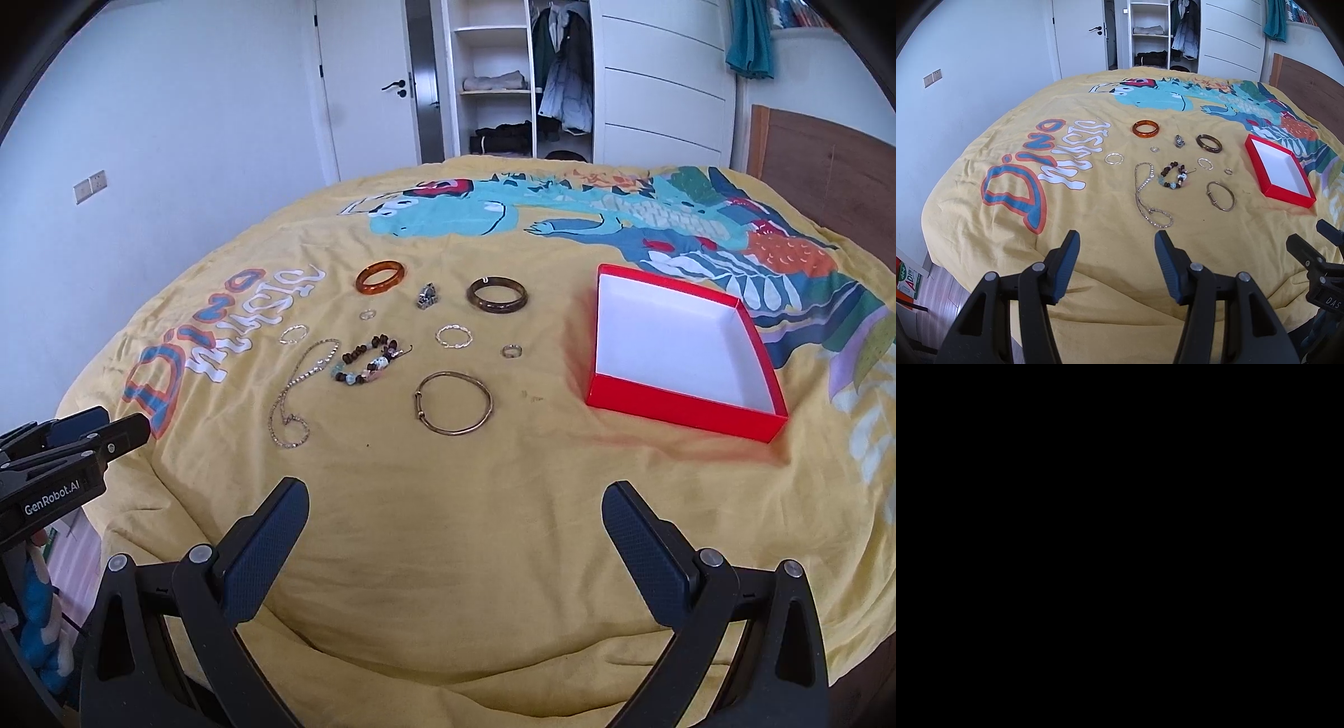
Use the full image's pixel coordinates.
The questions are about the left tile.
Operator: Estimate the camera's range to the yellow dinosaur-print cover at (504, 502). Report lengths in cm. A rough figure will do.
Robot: 23 centimeters
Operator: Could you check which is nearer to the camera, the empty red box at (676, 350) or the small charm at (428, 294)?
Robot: The empty red box
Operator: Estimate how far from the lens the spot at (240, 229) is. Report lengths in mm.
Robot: 1565 millimeters
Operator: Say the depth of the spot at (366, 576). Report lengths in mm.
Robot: 193 millimeters
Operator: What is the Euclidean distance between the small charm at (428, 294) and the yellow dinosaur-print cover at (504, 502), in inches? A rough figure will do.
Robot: 11 inches
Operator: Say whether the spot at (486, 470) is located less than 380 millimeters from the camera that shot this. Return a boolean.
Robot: True
